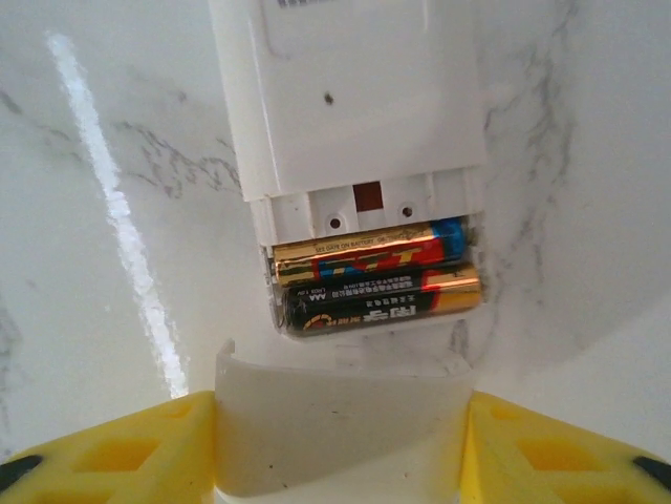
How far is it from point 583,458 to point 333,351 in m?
0.058

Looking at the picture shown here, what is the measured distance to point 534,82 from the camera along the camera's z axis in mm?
100

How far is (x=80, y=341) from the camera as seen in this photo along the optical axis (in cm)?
10.5

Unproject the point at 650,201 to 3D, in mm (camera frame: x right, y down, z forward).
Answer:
(80, -14, 104)

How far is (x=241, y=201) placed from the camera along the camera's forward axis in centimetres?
10.1

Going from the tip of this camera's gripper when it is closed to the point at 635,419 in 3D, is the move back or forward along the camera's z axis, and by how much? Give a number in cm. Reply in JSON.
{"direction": "forward", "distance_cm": 1.8}

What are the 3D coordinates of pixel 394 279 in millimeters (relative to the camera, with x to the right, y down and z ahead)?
(13, 5, 92)

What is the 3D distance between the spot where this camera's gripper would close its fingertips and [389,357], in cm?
2.2

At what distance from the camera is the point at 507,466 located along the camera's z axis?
6.0 centimetres

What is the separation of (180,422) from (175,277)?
3.9 centimetres

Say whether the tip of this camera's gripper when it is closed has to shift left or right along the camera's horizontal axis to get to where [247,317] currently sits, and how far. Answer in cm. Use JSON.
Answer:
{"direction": "left", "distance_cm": 2.3}

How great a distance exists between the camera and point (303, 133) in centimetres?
8.3

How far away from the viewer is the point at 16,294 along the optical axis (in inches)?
4.05

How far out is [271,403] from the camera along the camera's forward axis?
8.1cm

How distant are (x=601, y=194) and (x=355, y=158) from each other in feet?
0.217

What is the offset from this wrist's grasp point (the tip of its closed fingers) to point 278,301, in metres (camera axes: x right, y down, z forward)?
(-0.014, -0.025, 0.001)

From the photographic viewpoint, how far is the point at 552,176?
10.3cm

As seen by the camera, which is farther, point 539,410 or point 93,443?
point 539,410

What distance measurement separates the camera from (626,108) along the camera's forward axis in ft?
0.331

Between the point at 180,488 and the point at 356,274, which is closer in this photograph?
the point at 180,488

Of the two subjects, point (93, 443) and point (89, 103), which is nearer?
point (93, 443)

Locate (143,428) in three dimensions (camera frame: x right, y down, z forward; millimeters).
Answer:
(-34, 31, 72)

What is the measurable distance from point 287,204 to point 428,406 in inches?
1.95

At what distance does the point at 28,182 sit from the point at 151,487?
0.082 metres

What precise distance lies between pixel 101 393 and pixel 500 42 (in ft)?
0.437
